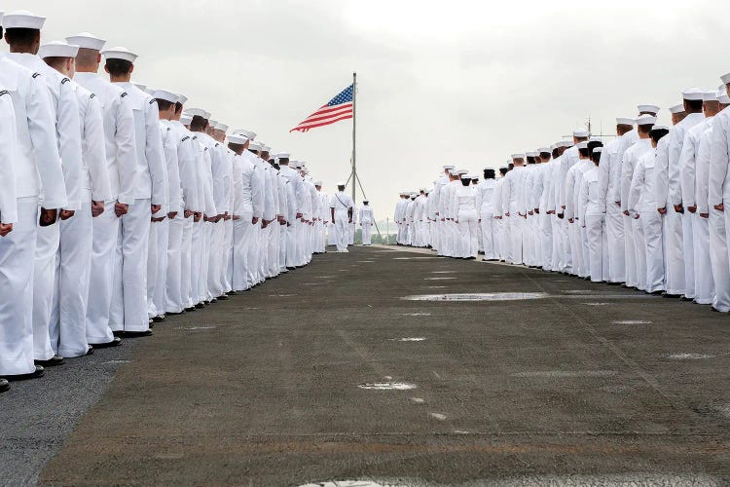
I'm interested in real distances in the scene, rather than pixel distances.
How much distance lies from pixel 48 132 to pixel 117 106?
264 centimetres

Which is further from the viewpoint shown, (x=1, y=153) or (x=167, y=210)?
(x=167, y=210)

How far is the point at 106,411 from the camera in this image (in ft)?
20.5

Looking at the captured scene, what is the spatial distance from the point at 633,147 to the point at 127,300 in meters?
9.55

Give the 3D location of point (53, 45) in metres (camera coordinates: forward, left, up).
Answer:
(9.04, 2.53, 1.61)

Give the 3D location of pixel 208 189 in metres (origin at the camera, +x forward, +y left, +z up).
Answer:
(14.70, 2.06, 0.71)

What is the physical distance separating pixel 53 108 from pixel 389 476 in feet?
16.1

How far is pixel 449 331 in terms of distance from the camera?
10578mm

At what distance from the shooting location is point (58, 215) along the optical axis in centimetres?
818

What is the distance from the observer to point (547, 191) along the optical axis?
24406mm

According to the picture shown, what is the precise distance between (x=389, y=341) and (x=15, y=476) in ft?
17.7

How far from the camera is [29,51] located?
828cm

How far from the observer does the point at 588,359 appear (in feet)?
27.7

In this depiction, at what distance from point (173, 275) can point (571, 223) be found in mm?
10756

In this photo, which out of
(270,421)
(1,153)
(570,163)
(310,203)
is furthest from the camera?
(310,203)

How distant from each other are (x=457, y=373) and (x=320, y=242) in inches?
1452

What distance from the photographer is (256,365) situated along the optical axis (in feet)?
27.0

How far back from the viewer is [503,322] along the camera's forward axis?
11.4 m

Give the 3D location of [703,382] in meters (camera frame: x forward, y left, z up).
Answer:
(7.20, -2.19, -0.90)

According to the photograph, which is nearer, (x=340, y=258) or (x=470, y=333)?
(x=470, y=333)

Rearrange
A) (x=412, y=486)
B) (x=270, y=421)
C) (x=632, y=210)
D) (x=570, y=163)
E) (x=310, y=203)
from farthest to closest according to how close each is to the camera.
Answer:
(x=310, y=203) → (x=570, y=163) → (x=632, y=210) → (x=270, y=421) → (x=412, y=486)

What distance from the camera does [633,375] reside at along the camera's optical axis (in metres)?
7.56

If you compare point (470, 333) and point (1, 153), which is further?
point (470, 333)
